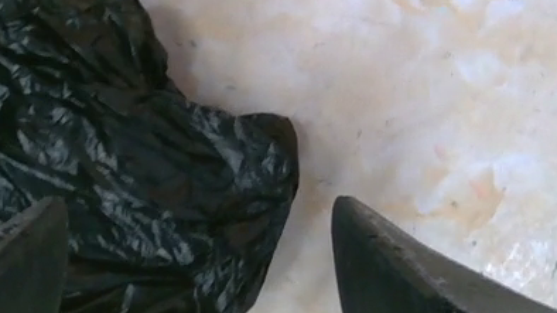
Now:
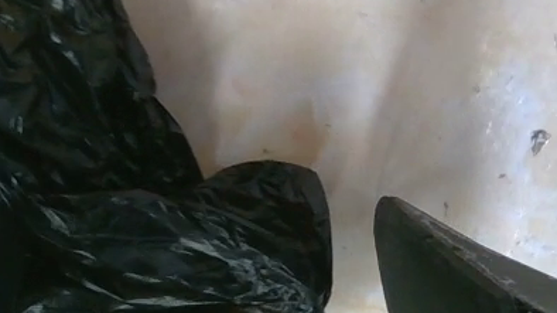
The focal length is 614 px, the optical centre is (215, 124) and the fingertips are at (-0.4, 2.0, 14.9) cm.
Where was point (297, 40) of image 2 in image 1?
[488, 123]
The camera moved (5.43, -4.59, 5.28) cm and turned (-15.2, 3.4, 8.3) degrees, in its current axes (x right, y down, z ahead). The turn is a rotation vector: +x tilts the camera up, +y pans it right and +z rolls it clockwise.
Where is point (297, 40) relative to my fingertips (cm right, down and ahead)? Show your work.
Match in image 1: (488, 123)
Lens distortion: small
With the camera's turn undone = (488, 123) rotated by (15.2, -3.4, -8.3) degrees = (441, -80)
Disparity in x = 441 - 297 = 144 px
Pixels from centre = 441 - 215 = 226 px
Depth = (focal length × move right - pixels from centre × move ahead) / disparity = (614 × 5.43 - 226 × 5.28) / 144 = (3334.02 - 1193.28) / 144 = 2140.74 / 144 = 14.9 cm
Right of the camera = (x - centre x) × depth / focal length = (297 - 215) × 14.9 / 614 = 2.0 cm
Down from the camera = (y - centre y) × depth / focal length = (40 - 124) × 14.9 / 614 = -2.0 cm
Offset = (right, down, depth) - fingertips = (2.0, -2.0, 14.9) - (-0.4, 2.0, 14.9) = (2.4, -4.0, 0.0) cm
Between the fingers? no
